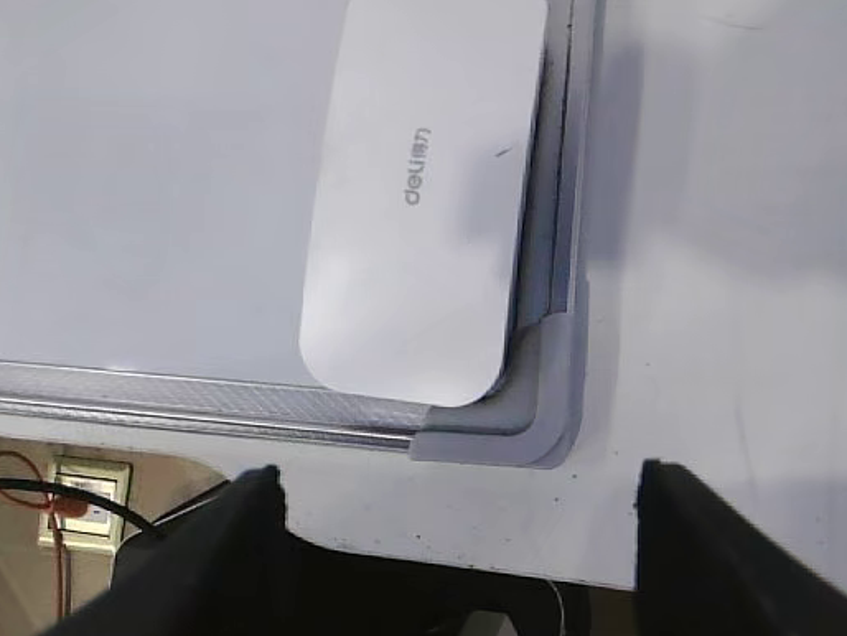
### the eraser at [421, 191] less than 8 cm from the end effector fingertips
Nope

